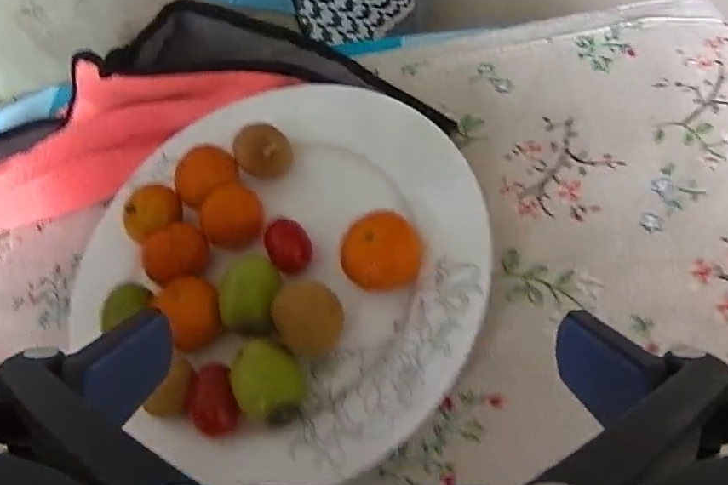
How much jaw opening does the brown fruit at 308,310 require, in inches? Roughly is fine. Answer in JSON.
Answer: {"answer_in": 1}
